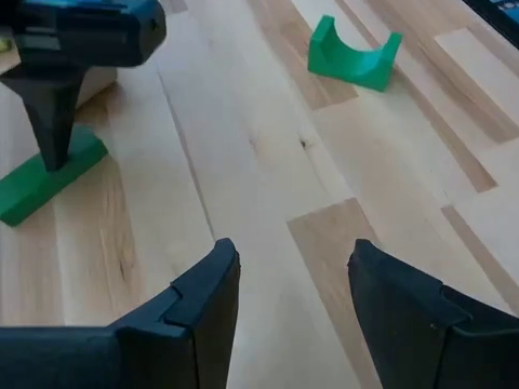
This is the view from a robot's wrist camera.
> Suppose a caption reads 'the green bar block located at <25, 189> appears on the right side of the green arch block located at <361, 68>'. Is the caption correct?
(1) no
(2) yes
1
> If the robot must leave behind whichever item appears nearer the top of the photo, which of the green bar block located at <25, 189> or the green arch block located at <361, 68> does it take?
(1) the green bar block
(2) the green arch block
1
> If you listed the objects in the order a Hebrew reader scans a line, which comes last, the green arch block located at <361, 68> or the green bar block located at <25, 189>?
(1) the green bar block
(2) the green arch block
1
